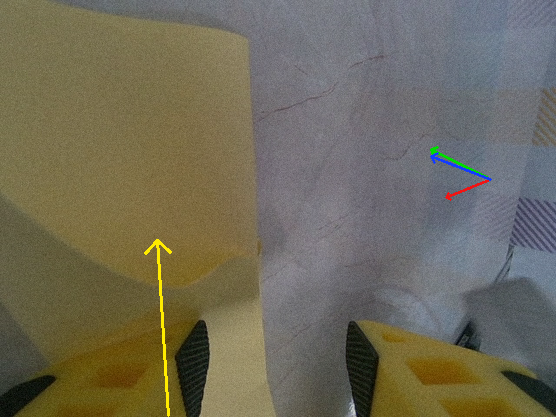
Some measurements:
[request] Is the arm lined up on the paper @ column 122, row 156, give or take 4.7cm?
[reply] no
